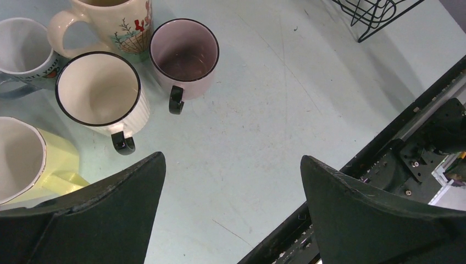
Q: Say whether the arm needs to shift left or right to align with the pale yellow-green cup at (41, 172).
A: left
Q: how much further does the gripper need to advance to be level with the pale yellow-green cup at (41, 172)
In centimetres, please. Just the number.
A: 3.0
